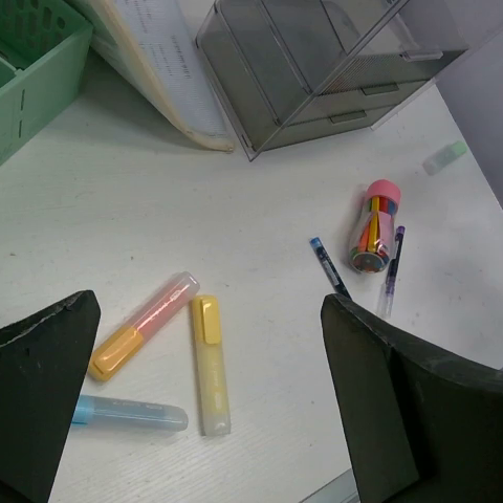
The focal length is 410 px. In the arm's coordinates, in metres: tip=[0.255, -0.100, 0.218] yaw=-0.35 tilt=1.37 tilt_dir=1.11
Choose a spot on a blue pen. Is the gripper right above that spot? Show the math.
Blue pen: pixel (94, 409)
Where the gripper would land: (95, 379)
Offset right in the image: about 0.002 m
Offset up in the image: about -0.022 m
Image right, in the arm's axes = (cos(yaw), sin(yaw)) = (cos(-0.35), sin(-0.35)) = (0.939, -0.343)
Image up, in the arm's axes = (-sin(yaw), cos(yaw)) = (0.343, 0.939)
Move = offset right * image right + offset up * image up = 0.002 * (0.939, -0.343) + (-0.022) * (0.343, 0.939) = (-0.006, -0.021) m
Target = tip + move = (0.255, -0.100) + (-0.006, -0.021) = (0.249, -0.121) m
Distance to move = sqrt((-0.006)^2 + (-0.021)^2) = 0.022 m
Lined up (within 0.02 m)? 0.022 >= 0.02, so no
